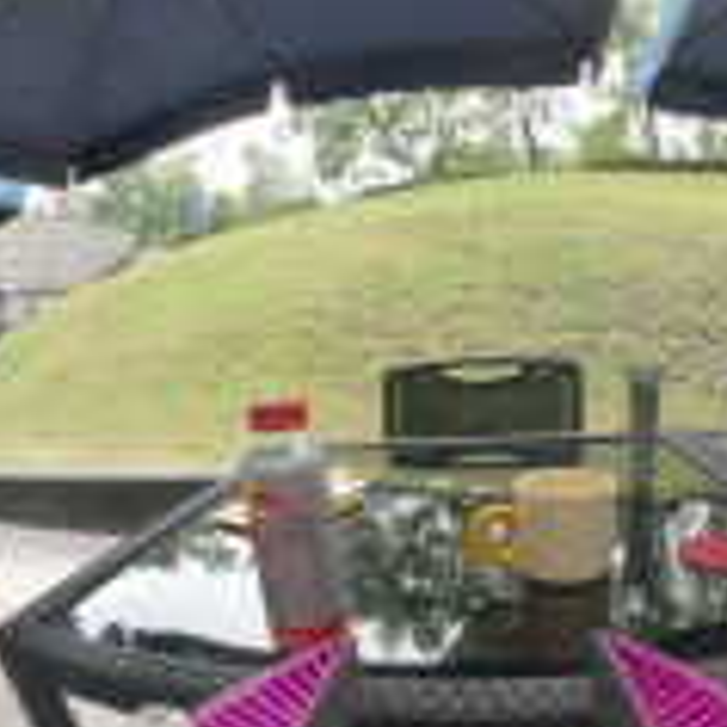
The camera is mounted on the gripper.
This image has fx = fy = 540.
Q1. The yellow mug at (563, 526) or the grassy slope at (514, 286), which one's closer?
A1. yellow mug

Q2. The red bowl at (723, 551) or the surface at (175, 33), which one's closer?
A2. red bowl at (723, 551)

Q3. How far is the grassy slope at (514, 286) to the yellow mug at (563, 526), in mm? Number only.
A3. 3943

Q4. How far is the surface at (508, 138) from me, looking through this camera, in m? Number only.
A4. 5.073

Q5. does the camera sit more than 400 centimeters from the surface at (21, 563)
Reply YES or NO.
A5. NO.

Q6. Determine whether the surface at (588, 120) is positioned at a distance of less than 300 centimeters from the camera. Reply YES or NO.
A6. NO.

